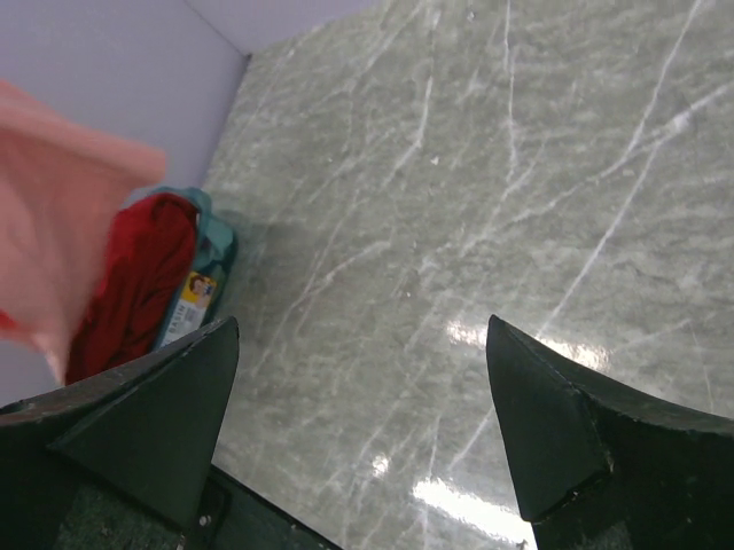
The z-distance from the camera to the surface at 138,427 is 3.5 inches.
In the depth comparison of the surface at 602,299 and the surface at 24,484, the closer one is the surface at 24,484.
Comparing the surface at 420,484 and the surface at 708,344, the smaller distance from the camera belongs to the surface at 708,344.
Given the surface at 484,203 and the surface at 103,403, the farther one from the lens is the surface at 484,203.
